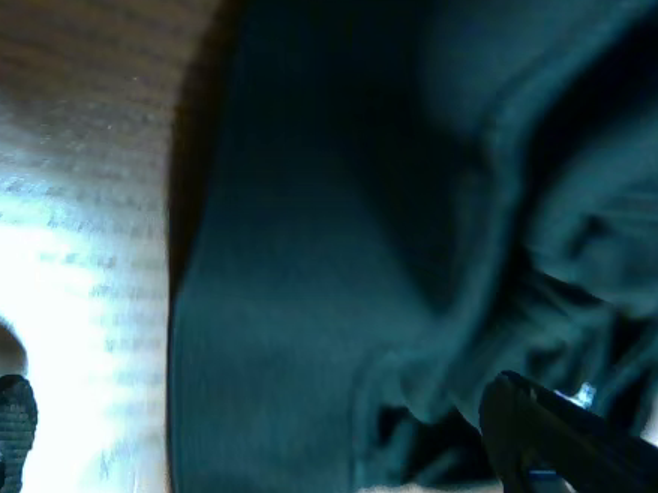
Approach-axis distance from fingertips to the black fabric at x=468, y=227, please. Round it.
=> Approx. 4 centimeters.
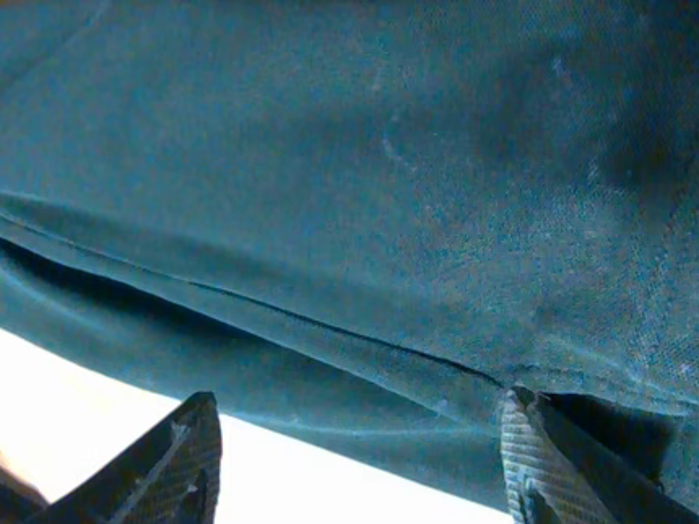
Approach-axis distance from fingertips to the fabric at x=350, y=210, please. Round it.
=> Approx. 8 centimeters.
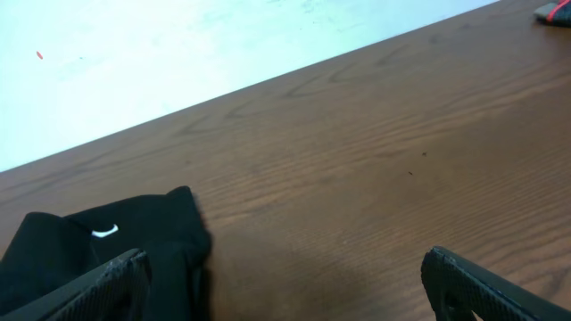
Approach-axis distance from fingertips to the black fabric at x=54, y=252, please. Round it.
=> Approx. 13 centimeters.
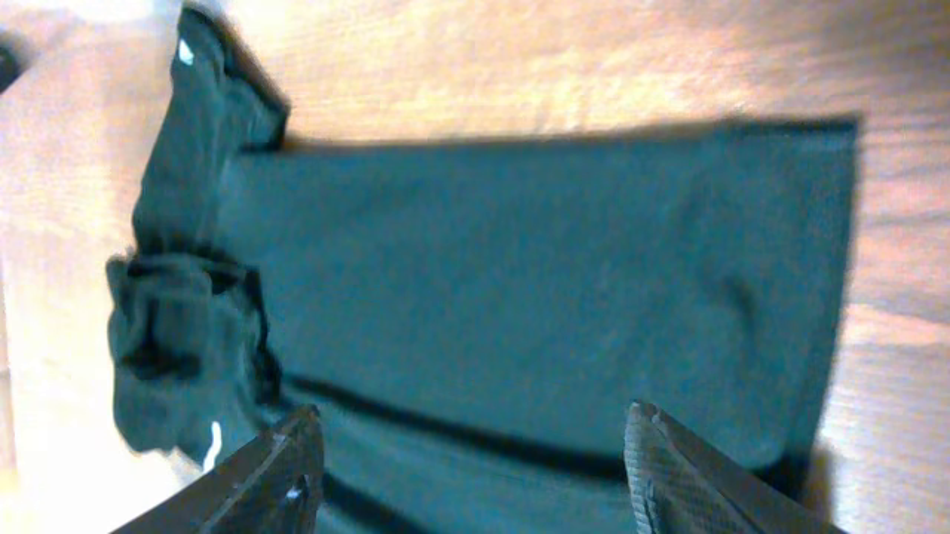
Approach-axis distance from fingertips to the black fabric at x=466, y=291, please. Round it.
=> Approx. 17 centimeters.
